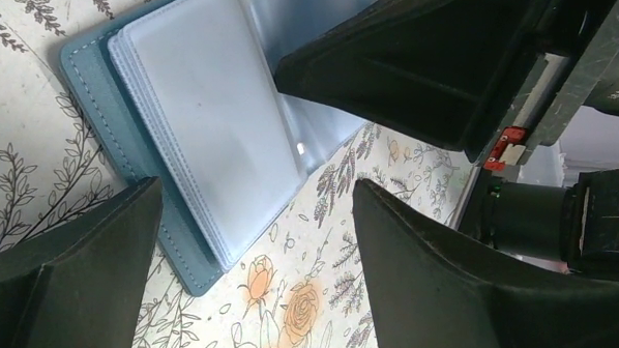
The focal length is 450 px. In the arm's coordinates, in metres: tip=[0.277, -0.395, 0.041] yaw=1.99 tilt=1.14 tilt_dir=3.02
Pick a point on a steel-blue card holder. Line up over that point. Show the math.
Steel-blue card holder: at (92, 81)
Spot straight below the gripper: (214, 179)
Error right in the image ≈ -0.045 m
Error up in the image ≈ 0.032 m
Image right, in the arm's axes = (cos(yaw), sin(yaw)) = (cos(1.99), sin(1.99)) = (-0.407, 0.913)
Image up, in the arm's axes = (-sin(yaw), cos(yaw)) = (-0.913, -0.407)
Move = error right × image right + error up × image up = -0.045 × (-0.407, 0.913) + 0.032 × (-0.913, -0.407) = (-0.011, -0.054) m
Target = tip + move = (0.277, -0.395) + (-0.011, -0.054) = (0.266, -0.449) m
Length of the move = √((-0.011)² + (-0.054)²) = 0.055 m
Lined up already (within 0.02 m)? 0.055 ≥ 0.02, so no
